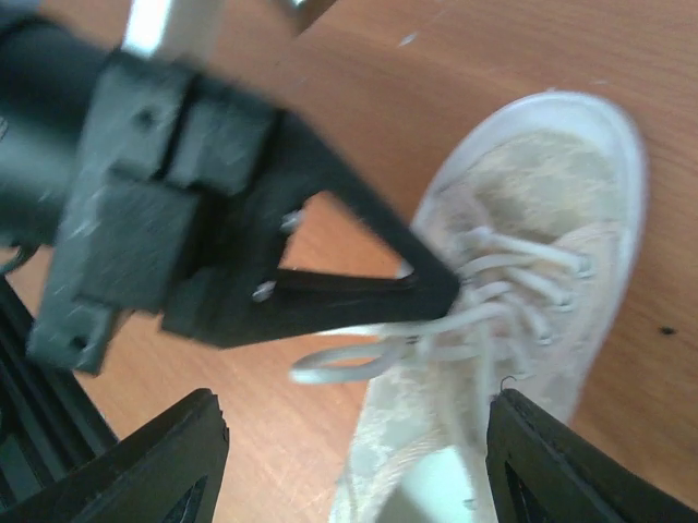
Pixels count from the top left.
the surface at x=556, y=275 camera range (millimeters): 165
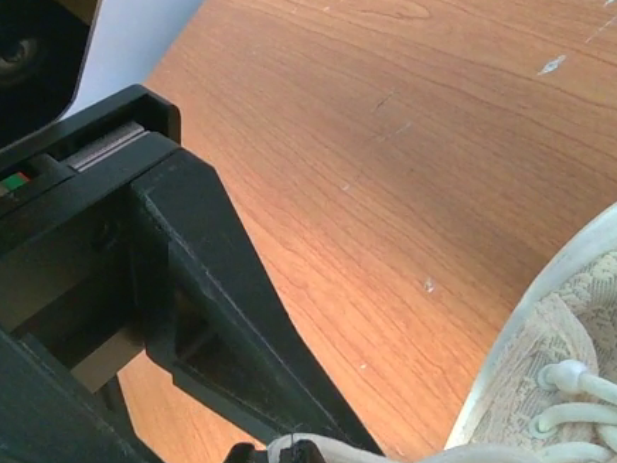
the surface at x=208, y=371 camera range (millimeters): 144
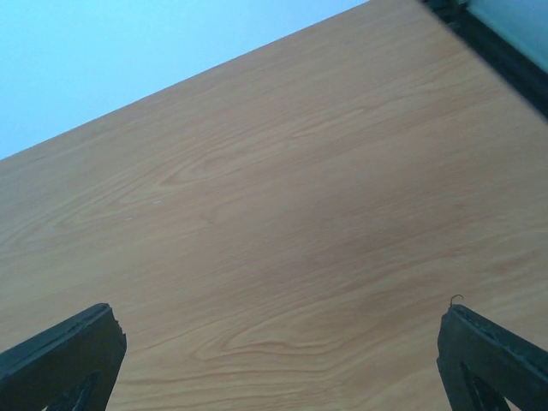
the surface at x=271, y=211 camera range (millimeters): 306
